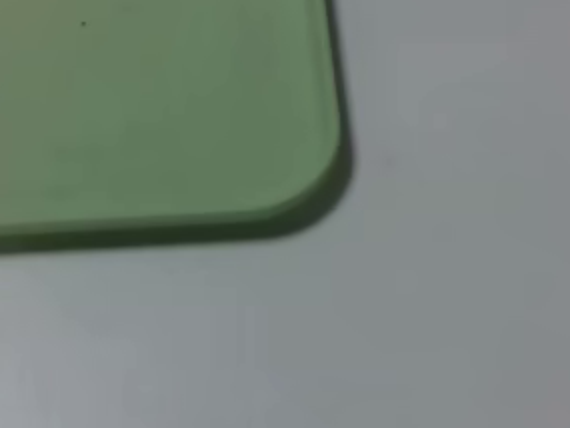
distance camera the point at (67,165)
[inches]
Roughly 15.9 inches

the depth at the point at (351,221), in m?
Roughly 0.398 metres

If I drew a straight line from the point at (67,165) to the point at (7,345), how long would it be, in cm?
Roughly 6.5 centimetres

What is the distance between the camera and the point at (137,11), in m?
Roughly 0.436 metres

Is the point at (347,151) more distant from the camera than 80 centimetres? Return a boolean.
False

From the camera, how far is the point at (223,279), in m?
Roughly 0.386 metres

